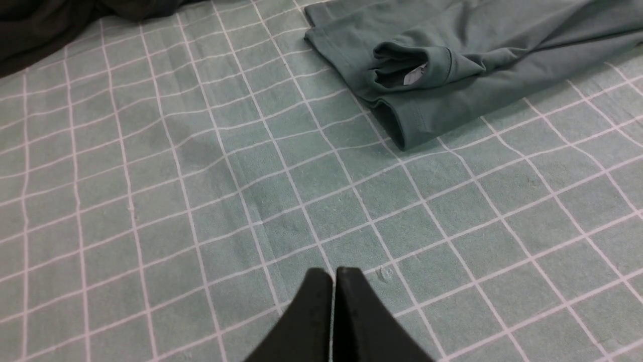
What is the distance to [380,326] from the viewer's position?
85 millimetres

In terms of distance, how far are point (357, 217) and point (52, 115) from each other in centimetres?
35.7

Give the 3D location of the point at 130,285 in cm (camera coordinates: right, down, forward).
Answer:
(-15.4, 7.9, 36.4)

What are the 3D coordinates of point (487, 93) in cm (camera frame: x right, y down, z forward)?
(14.8, -8.4, 41.1)

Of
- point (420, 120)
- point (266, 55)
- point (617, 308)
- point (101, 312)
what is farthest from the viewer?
point (266, 55)

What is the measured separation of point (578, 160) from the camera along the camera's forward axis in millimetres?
389

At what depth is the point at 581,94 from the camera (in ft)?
1.417

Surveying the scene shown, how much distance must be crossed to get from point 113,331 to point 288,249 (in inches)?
5.67

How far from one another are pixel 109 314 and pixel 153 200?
4.13 inches

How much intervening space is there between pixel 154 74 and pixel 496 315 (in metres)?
0.428

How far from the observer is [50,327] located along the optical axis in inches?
13.78

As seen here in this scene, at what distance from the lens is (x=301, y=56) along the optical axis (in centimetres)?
50.4

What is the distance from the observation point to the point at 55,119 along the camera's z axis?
0.488 meters

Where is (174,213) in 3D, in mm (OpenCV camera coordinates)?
(-132, 24, 400)

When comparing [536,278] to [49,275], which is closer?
[536,278]

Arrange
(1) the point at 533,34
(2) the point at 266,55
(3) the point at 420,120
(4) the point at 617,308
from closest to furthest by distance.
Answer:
(4) the point at 617,308, (3) the point at 420,120, (1) the point at 533,34, (2) the point at 266,55

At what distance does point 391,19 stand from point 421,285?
32.3 cm

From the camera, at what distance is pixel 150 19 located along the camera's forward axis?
57.8cm

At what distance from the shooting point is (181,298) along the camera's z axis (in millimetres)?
352

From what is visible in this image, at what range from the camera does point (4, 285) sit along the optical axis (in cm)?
37.6

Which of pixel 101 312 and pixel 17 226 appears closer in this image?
pixel 101 312

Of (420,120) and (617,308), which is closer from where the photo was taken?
(617,308)

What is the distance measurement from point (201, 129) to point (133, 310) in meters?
0.187
